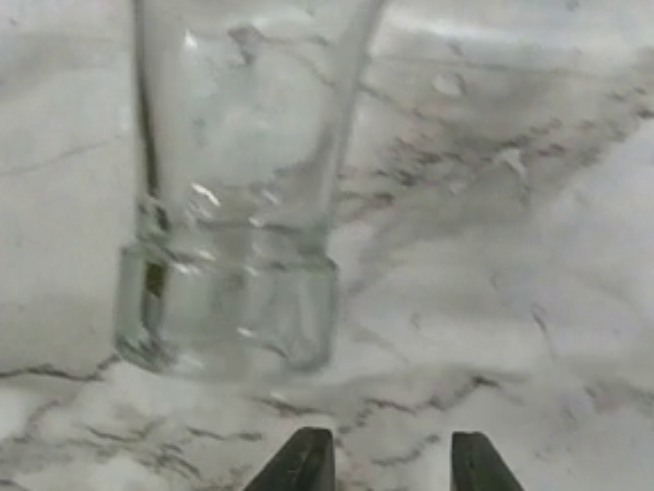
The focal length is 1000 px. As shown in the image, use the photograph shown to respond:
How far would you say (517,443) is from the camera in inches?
7.74

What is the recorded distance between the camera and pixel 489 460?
12.7 cm

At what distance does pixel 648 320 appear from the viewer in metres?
0.188

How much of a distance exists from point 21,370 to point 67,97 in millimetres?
61

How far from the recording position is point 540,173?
0.192 metres

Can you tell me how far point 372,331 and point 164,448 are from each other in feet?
0.177

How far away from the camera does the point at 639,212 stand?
0.187 m

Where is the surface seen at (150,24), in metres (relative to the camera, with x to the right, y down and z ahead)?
(-0.035, -0.044, 0.210)

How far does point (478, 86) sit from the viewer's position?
194 millimetres

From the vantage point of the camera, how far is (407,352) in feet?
0.662

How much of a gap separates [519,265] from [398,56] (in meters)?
0.047

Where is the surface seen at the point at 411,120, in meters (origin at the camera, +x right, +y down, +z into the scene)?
(0.017, -0.024, 0.198)

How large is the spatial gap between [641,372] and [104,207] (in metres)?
0.117

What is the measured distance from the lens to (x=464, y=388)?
0.653 ft

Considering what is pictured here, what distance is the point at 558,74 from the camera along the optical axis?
0.190 metres

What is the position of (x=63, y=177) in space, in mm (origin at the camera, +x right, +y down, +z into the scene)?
(-55, -14, 220)

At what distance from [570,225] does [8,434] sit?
0.133m
